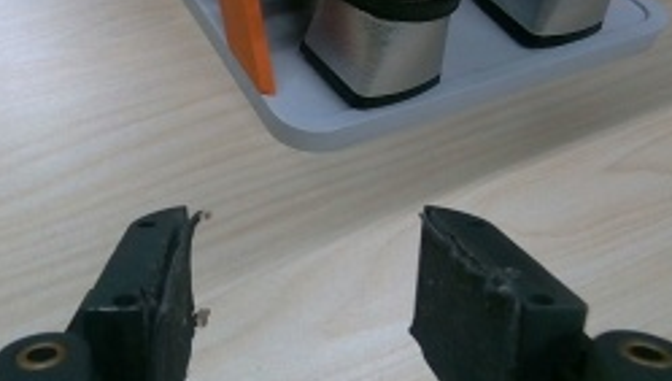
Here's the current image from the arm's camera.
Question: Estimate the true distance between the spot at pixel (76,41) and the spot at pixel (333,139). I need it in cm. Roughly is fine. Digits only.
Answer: 14

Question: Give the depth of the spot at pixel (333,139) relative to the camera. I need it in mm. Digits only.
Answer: 254

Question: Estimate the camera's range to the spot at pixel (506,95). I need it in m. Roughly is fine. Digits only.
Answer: 0.30

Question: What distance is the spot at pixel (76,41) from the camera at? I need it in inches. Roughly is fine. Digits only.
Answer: 11

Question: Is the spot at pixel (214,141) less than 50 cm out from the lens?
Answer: yes

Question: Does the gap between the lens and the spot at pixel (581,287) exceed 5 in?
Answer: yes

